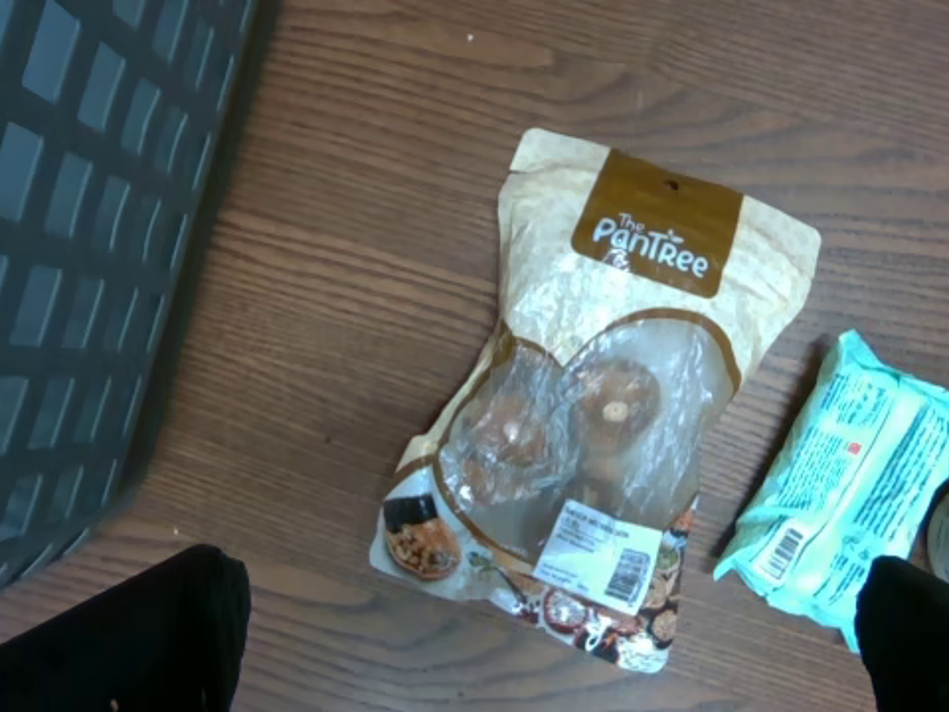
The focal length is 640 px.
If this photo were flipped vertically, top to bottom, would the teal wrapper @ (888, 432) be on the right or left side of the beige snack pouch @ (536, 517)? Right.
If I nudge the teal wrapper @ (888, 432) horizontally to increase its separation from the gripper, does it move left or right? Right.
